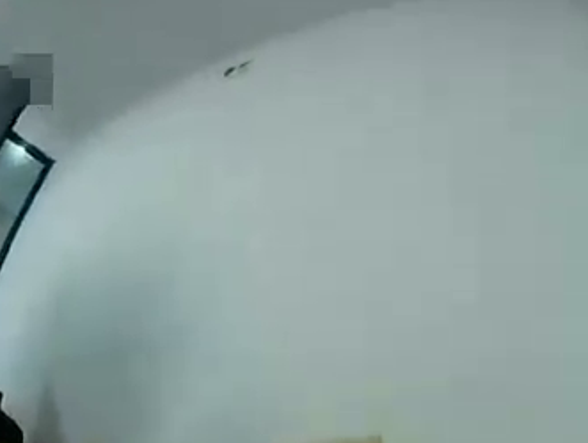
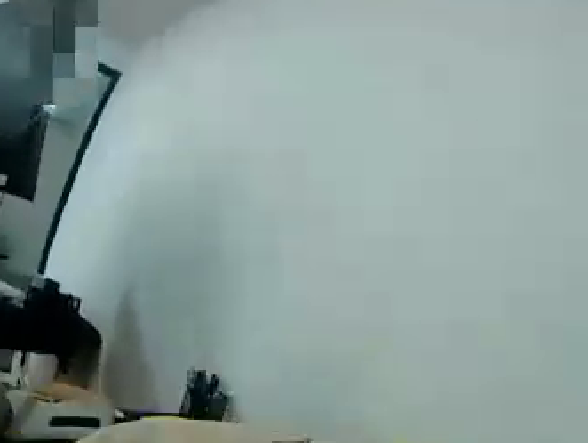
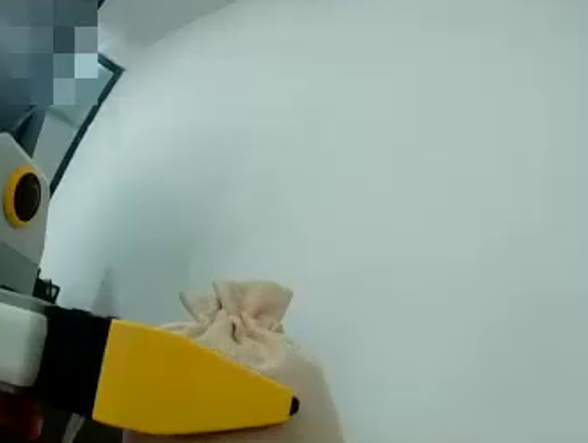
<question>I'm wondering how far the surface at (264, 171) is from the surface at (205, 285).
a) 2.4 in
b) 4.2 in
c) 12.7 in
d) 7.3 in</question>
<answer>c</answer>
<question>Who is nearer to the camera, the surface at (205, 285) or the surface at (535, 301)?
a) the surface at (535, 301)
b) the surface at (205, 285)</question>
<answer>a</answer>
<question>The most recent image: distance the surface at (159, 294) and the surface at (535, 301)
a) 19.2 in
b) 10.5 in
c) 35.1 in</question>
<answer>c</answer>
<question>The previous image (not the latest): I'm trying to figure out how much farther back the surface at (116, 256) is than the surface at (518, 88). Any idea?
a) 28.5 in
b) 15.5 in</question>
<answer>a</answer>
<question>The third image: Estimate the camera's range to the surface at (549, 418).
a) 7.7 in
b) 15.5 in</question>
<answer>b</answer>
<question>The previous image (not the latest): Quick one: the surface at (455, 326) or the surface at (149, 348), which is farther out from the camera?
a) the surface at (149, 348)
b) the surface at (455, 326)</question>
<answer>a</answer>
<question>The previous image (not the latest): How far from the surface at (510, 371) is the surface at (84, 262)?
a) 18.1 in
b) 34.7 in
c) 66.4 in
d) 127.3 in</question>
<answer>c</answer>
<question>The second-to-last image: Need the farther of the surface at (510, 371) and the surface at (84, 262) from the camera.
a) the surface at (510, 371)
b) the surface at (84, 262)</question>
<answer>b</answer>
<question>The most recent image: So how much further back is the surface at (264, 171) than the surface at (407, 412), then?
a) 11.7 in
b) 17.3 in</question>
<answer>b</answer>
